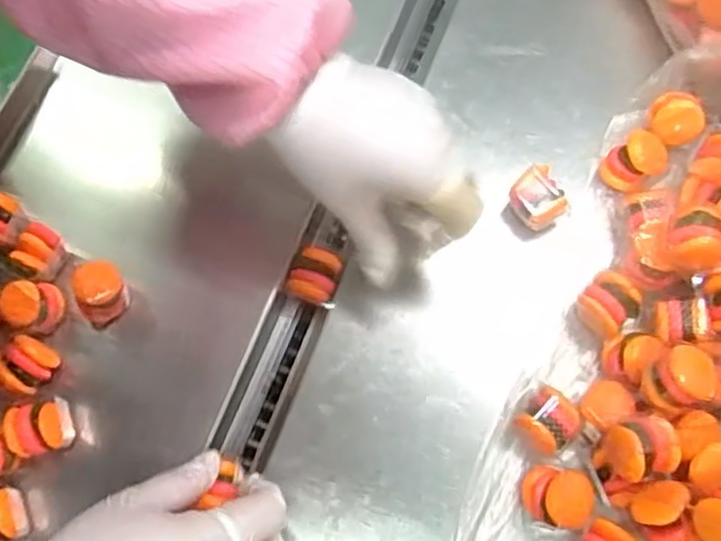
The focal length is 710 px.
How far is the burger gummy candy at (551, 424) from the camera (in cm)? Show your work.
Endpoints: (568, 398), (528, 445)
Actual span ≈ 3.4 cm
Span in the image = √((568 − 528)² + (445 − 398)²) = 62 px
Distance from the camera = focal length × actual span ÷ span in the image = 710 × 3.4 ÷ 62 = 38.9 cm
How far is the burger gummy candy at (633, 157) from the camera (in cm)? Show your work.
Endpoints: (607, 187), (659, 139)
Actual span ≈ 4.4 cm
Span in the image = √((659 − 607)² + (187 − 139)²) = 71 px
Distance from the camera = focal length × actual span ÷ span in the image = 710 × 4.4 ÷ 71 = 44.0 cm
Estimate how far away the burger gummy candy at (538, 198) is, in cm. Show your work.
Endpoints: (521, 174), (553, 224)
Actual span ≈ 3.6 cm
Span in the image = √((553 − 521)² + (224 − 174)²) = 59 px
Distance from the camera = focal length × actual span ÷ span in the image = 710 × 3.6 ÷ 59 = 43.3 cm
